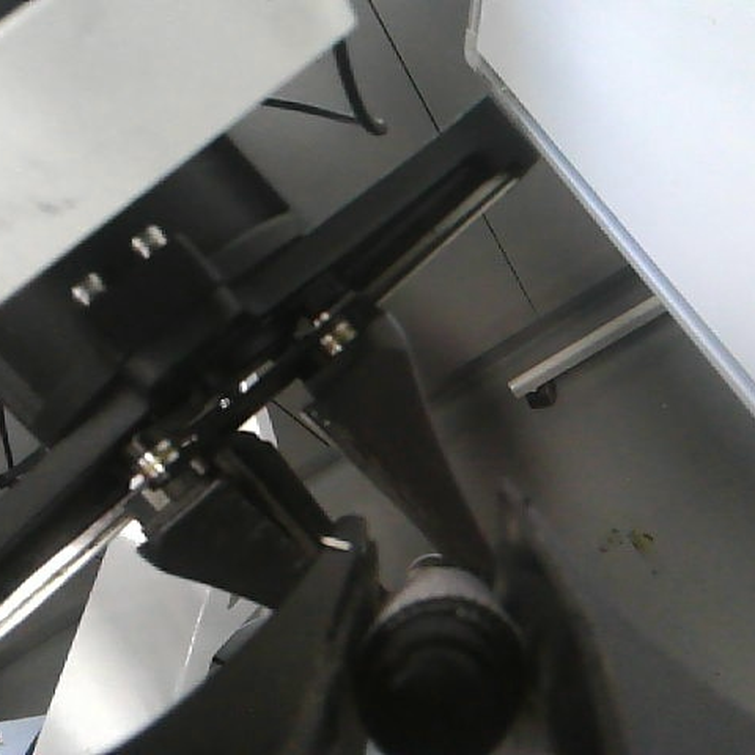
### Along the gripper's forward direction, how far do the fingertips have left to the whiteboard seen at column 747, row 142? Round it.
35 centimetres.

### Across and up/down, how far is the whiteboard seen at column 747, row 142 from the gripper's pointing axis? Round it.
Right by 17 centimetres and up by 3 centimetres.

